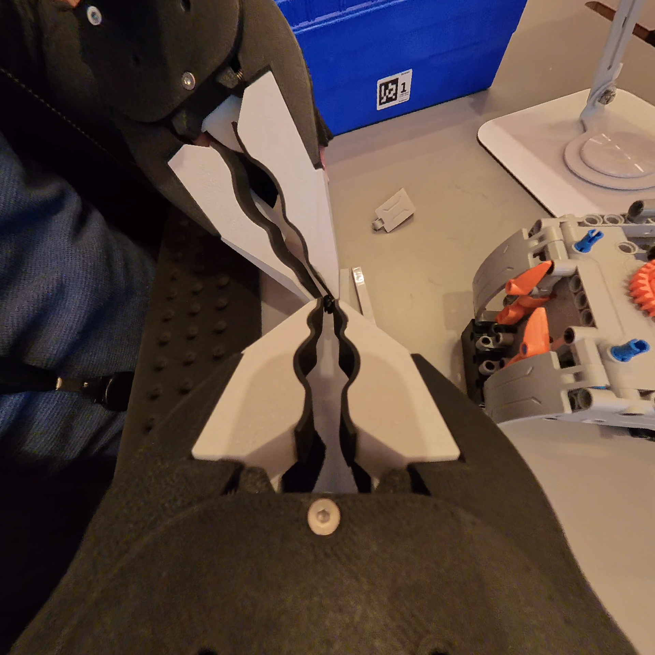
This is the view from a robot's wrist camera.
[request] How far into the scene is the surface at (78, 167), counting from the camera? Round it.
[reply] 27 centimetres.
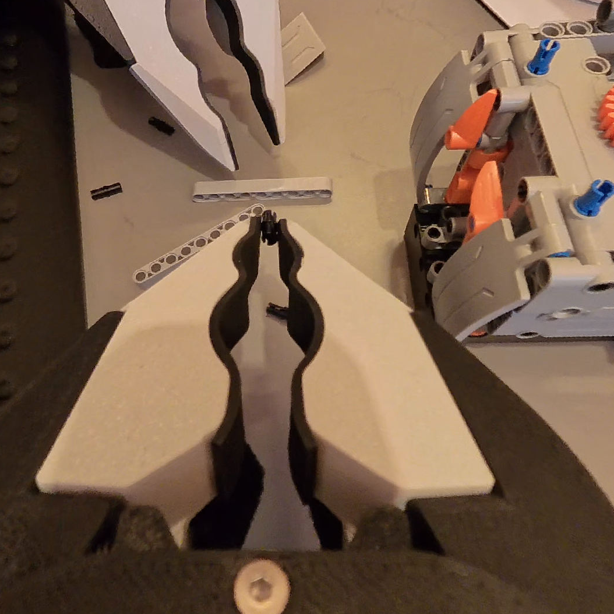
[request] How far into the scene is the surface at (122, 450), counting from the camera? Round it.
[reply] 7 centimetres.
